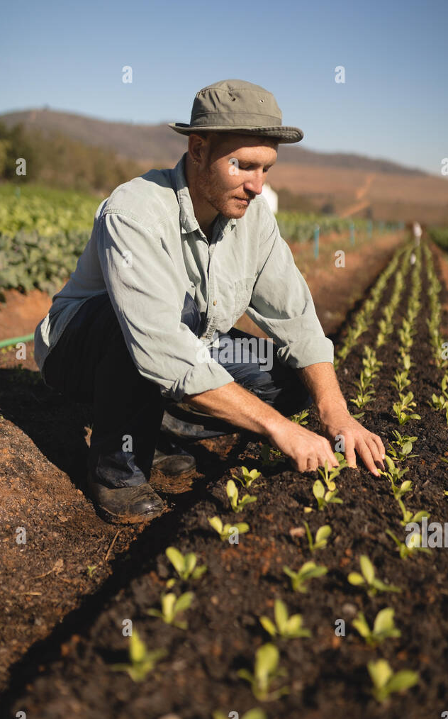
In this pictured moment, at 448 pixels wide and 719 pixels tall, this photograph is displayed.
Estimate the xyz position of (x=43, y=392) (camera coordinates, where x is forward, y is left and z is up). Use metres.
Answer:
(4.24, 1.31, -0.24)

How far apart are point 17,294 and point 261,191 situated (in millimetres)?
4808

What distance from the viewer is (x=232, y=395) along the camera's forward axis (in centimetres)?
224

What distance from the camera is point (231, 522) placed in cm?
232

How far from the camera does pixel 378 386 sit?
4.22 metres

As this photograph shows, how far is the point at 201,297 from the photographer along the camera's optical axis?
2.88 meters

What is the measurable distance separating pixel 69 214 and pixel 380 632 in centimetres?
1193

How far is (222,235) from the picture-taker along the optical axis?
2.76 metres

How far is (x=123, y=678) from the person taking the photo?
1567 millimetres

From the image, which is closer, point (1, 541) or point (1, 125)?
point (1, 541)

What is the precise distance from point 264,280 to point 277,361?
0.46m

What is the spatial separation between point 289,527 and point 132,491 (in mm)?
909

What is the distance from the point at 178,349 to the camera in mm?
2258

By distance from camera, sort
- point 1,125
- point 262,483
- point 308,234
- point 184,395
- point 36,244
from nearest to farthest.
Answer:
point 184,395, point 262,483, point 36,244, point 308,234, point 1,125

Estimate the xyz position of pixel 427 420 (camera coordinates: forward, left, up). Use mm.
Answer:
(3575, -1267, -378)

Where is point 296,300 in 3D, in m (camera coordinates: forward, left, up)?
(2.92, -0.37, 0.30)

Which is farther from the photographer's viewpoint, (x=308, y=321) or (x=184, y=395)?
(x=308, y=321)

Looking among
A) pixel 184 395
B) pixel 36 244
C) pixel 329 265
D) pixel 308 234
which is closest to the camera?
pixel 184 395

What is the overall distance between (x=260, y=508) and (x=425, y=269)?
14.7 metres

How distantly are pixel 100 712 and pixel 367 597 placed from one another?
0.92 metres

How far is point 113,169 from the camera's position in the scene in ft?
199

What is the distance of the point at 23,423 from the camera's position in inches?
145
